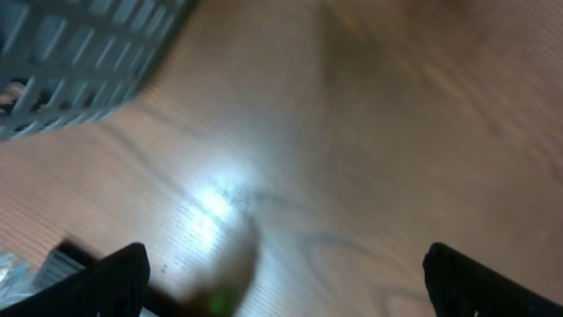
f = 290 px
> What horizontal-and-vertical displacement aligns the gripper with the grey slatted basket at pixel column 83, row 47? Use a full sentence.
The sideways and vertical offset from the gripper's axis to the grey slatted basket is 12.3cm left and 5.7cm up.
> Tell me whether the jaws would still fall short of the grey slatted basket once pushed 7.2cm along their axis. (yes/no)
yes
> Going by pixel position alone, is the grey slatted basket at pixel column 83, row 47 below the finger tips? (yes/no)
No.
